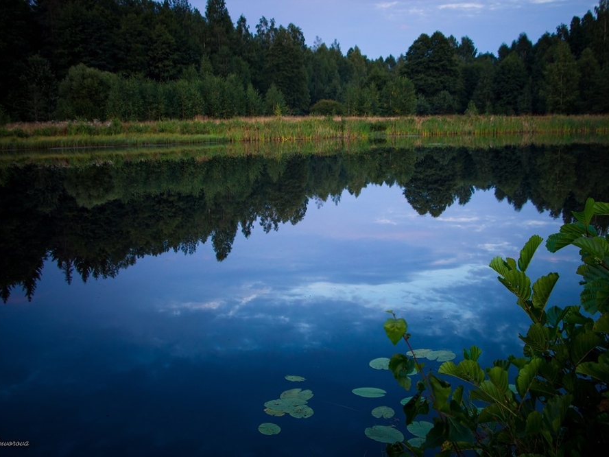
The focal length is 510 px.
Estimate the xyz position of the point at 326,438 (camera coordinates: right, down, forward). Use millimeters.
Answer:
(102, 961, 2314)

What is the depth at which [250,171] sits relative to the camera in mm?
12443

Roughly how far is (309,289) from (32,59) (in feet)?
129

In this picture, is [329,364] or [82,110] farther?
[82,110]

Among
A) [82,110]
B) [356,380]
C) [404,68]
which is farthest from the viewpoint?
[404,68]

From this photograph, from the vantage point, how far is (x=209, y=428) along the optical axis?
2.43 m

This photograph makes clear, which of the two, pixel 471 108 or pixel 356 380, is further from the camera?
pixel 471 108

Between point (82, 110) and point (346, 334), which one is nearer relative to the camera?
point (346, 334)

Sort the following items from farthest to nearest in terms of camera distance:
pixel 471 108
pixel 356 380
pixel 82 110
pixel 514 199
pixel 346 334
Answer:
pixel 471 108 > pixel 82 110 > pixel 514 199 > pixel 346 334 > pixel 356 380

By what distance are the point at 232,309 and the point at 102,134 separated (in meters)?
23.3

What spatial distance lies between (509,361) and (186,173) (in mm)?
11204

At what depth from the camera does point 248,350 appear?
10.7 ft

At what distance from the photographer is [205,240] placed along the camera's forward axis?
6.09 m

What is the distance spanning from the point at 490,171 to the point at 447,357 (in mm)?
9990

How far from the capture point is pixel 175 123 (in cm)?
2653

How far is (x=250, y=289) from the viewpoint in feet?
14.5

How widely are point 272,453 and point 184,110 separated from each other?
3181 cm

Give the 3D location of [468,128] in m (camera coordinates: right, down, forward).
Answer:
(9.63, -5.85, 29.63)

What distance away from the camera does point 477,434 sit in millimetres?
1731

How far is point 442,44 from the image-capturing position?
5413 centimetres

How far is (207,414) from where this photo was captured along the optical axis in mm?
2547

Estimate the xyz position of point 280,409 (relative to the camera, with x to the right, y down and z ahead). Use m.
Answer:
(-0.12, 0.91, 2.55)

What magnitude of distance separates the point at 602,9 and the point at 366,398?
213 feet
